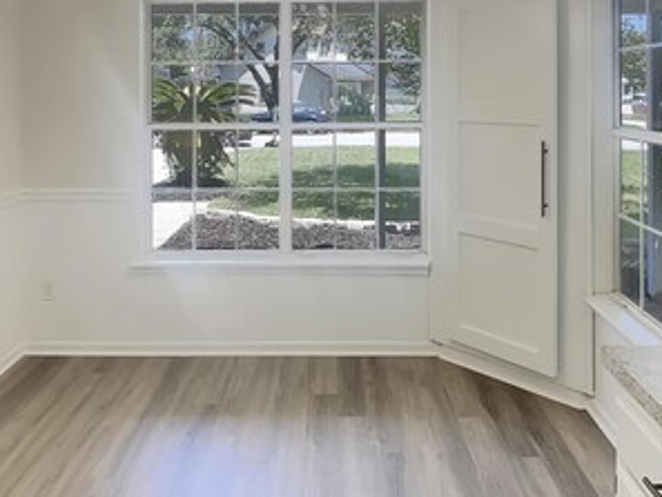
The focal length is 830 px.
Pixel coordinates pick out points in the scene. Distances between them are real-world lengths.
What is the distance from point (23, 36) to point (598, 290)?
357cm

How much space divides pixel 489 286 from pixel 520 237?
369 millimetres

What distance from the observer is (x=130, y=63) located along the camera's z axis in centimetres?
492

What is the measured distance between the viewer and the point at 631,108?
148 inches

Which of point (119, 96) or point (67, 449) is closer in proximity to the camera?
point (67, 449)

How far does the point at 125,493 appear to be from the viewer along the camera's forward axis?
3.18 meters

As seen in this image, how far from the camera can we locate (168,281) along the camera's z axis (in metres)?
5.03

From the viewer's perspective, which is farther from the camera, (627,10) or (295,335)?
(295,335)

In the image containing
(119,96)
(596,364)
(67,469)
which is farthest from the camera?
(119,96)

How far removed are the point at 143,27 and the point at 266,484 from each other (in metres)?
2.95

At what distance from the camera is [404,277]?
499cm

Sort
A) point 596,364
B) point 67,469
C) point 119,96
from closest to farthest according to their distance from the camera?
1. point 67,469
2. point 596,364
3. point 119,96

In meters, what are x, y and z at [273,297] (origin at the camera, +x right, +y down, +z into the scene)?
(-0.35, 0.29, 5.04)

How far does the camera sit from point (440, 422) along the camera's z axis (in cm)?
391

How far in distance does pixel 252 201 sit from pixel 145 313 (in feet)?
3.09

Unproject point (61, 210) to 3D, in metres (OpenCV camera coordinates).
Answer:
(-1.64, -0.23, 5.01)

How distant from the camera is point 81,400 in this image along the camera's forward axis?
4.27 meters

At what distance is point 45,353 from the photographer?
5071 millimetres

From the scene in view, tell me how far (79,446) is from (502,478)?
71.4 inches

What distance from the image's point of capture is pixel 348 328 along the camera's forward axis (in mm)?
5056

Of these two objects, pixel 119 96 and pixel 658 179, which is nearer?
pixel 658 179

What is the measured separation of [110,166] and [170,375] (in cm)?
132

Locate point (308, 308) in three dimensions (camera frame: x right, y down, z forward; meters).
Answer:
(-0.13, 0.36, 5.05)
